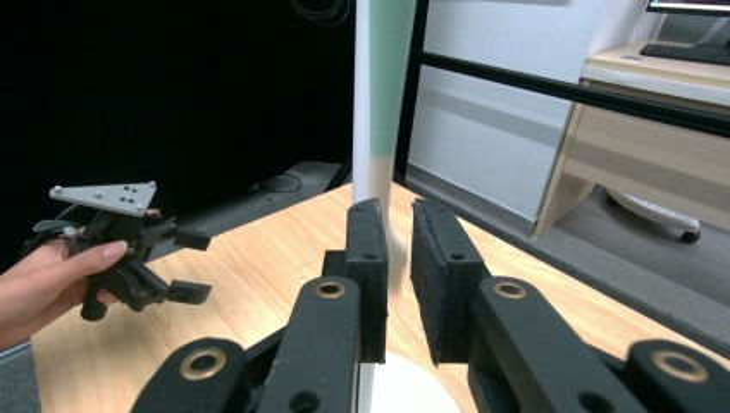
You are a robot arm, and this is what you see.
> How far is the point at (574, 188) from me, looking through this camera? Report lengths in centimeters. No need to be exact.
164 centimeters or so.
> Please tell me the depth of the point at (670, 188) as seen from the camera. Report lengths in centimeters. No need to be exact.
About 121 centimeters.
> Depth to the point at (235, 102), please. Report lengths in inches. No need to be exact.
Depth: 62 inches.
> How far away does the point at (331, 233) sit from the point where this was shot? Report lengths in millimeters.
About 618 millimeters.
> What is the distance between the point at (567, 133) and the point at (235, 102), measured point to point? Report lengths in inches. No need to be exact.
Somewhere around 52 inches.
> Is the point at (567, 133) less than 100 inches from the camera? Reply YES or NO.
YES
